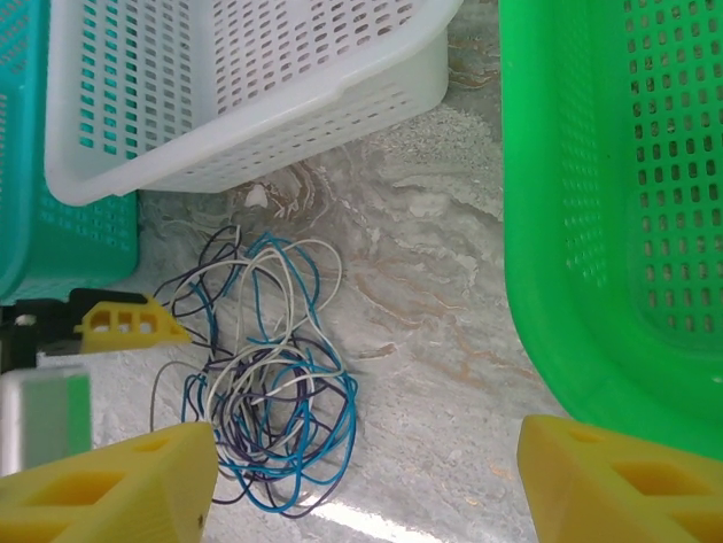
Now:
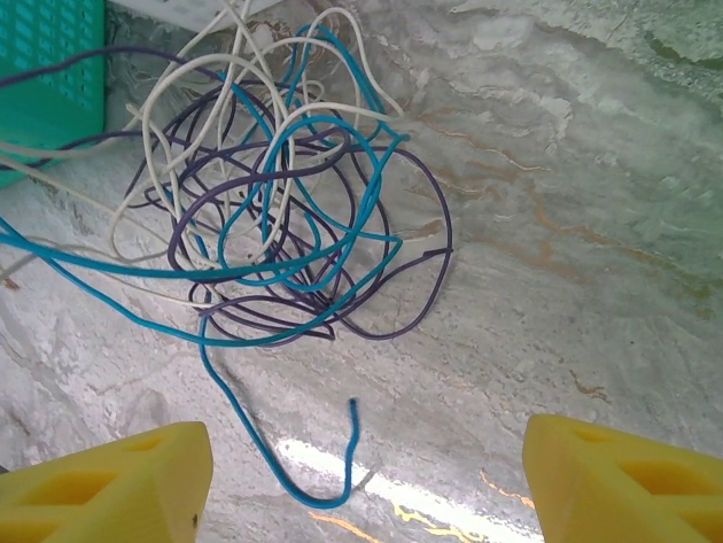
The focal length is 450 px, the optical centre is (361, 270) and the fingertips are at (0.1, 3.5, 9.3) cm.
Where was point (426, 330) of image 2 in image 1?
[386, 427]
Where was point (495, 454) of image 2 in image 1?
[438, 521]
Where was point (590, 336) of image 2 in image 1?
[498, 433]
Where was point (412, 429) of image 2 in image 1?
[380, 503]
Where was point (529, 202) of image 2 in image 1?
[453, 332]
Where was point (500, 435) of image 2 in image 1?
[442, 507]
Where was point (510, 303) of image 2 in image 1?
[443, 407]
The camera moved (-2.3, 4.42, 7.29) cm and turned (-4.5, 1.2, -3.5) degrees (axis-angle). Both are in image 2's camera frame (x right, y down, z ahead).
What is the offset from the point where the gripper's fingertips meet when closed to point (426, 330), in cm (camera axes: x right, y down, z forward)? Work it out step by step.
Same point in image 1: (386, 427)
Lens distortion: small
Corrected for the turn = (386, 427) rotated by (4.5, -1.2, 3.5) degrees = (368, 389)
Disparity in y = 389 - 330 = 59 px
Pixels from centre = 389 - 270 = 119 px
Depth = (focal length × move down - pixels from centre × move ahead) / disparity = (450 × 4.42 - 119 × 7.29) / 59 = (1989 - 867.51) / 59 = 1121.49 / 59 = 19.0 cm
Right of the camera = (x - centre x) × depth / focal length = (426 - 361) × 19.0 / 450 = 2.7 cm
Down from the camera = (y - centre y) × depth / focal length = (330 - 270) × 19.0 / 450 = 2.5 cm
Offset = (right, down, depth) - fingertips = (2.7, 2.5, 19.0) - (0.1, 3.5, 9.3) = (2.6, -1.0, 9.7) cm
Between the fingers? no
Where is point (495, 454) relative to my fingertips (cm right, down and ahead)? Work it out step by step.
Same point in image 1: (438, 521)
Lens distortion: small
Corrected for the turn = (438, 521) rotated by (4.5, -1.2, 3.5) degrees = (412, 480)
Disparity in x = 412 - 495 = -83 px
Pixels from centre = 412 - 361 = 51 px
Depth = (focal length × move right - pixels from centre × move ahead) / disparity = (450 × (-2.3) - 51 × 7.29) / (-83) = (-1035 - 371.79) / (-83) = -1406.79 / (-83) = 16.9 cm
Right of the camera = (x - centre x) × depth / focal length = (495 - 361) × 16.9 / 450 = 5.0 cm
Down from the camera = (y - centre y) × depth / focal length = (454 - 270) × 16.9 / 450 = 6.9 cm
Offset = (right, down, depth) - fingertips = (5.0, 6.9, 16.9) - (0.1, 3.5, 9.3) = (4.9, 3.4, 7.6) cm
Between the fingers? no
